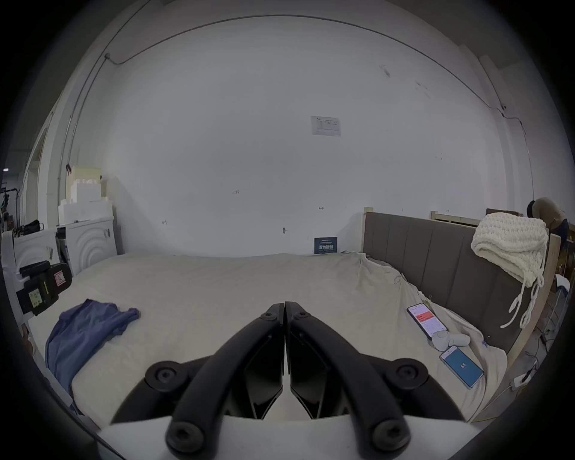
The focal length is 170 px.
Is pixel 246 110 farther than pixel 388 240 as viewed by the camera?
Yes

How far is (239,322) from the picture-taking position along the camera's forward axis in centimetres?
47.5

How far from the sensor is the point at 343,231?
125.0 cm

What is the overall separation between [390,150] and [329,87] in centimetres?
73.2

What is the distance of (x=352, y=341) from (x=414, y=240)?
0.516m

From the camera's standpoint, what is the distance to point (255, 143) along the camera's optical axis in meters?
1.119

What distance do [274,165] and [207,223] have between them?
25.75 inches

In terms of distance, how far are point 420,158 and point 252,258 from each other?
1711 mm

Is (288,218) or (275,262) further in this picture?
(288,218)

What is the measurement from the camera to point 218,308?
539 mm

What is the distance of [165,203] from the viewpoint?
1.145 metres

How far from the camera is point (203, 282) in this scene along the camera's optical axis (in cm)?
73.2

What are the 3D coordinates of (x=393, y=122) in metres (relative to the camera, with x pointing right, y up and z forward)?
(0.945, 0.958, 1.125)

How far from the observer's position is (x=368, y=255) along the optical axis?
1.050m

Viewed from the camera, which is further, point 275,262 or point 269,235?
point 269,235

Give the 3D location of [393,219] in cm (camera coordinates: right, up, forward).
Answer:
(56.1, 5.8, 79.8)

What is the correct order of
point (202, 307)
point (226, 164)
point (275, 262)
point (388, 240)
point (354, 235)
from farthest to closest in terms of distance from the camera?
point (354, 235), point (226, 164), point (275, 262), point (388, 240), point (202, 307)

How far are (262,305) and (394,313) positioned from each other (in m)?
0.465

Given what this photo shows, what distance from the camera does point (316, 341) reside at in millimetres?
64

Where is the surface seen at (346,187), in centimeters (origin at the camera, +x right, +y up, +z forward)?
(44.0, 32.5, 120.1)

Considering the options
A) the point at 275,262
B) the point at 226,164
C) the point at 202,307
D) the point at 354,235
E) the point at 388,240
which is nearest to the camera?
the point at 202,307

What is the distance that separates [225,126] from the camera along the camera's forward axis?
3.550ft

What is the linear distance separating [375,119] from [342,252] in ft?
3.803
